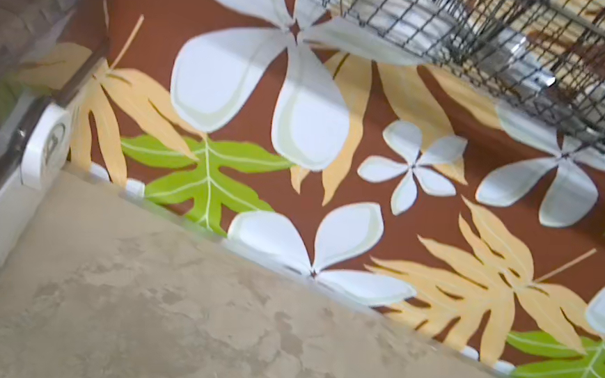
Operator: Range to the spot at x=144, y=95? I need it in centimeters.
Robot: approx. 46.8cm
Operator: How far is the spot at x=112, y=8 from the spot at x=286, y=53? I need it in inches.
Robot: approx. 6.7in
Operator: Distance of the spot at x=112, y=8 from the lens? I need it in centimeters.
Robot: approx. 42.5cm
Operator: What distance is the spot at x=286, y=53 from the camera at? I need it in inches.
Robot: approx. 17.7in
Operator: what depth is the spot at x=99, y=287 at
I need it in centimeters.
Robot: approx. 38.5cm
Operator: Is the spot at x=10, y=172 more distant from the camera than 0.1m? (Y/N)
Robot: Y
